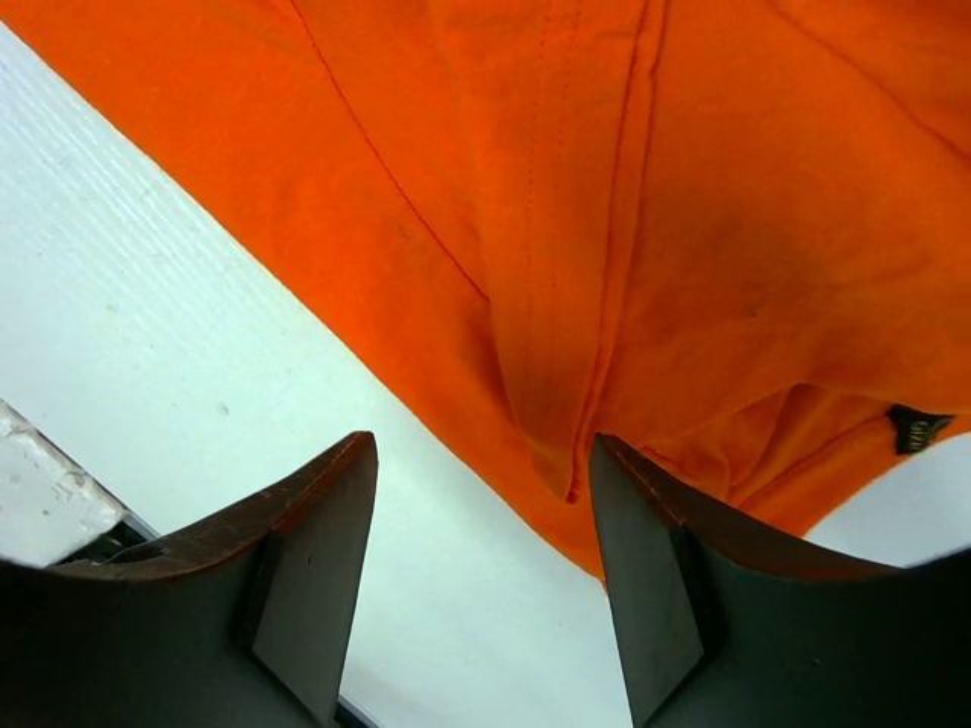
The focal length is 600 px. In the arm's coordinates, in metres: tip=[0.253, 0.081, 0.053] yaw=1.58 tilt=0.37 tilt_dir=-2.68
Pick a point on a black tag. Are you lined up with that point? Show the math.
Black tag: at (918, 428)
Spot straight below the gripper: (502, 369)
Gap right in the image ≈ 0.118 m
Gap up in the image ≈ -0.008 m
Image right, in the arm's axes = (cos(yaw), sin(yaw)) = (cos(1.58), sin(1.58)) = (-0.009, 1.000)
Image up, in the arm's axes = (-sin(yaw), cos(yaw)) = (-1.000, -0.009)
Move = gap right · image right + gap up · image up = 0.118 · (-0.009, 1.000) + (-0.008) · (-1.000, -0.009) = (0.007, 0.118) m
Goal = tip + move = (0.253, 0.081) + (0.007, 0.118) = (0.260, 0.199) m
Length of the move = √(0.007² + 0.118²) = 0.118 m
Lined up (within 0.02 m)? 0.118 ≥ 0.02, so no
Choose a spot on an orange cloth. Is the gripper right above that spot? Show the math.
Orange cloth: at (669, 226)
Spot straight below the gripper: (502, 369)
Gap right in the image ≈ 0.043 m
Gap up in the image ≈ 0.046 m
Image right, in the arm's axes = (cos(yaw), sin(yaw)) = (cos(1.58), sin(1.58)) = (-0.009, 1.000)
Image up, in the arm's axes = (-sin(yaw), cos(yaw)) = (-1.000, -0.009)
Move = gap right · image right + gap up · image up = 0.043 · (-0.009, 1.000) + 0.046 · (-1.000, -0.009) = (-0.046, 0.043) m
Goal = tip + move = (0.253, 0.081) + (-0.046, 0.043) = (0.207, 0.124) m
Length of the move = √((-0.046)² + 0.043²) = 0.063 m
Lined up (within 0.02 m)? 0.063 ≥ 0.02, so no
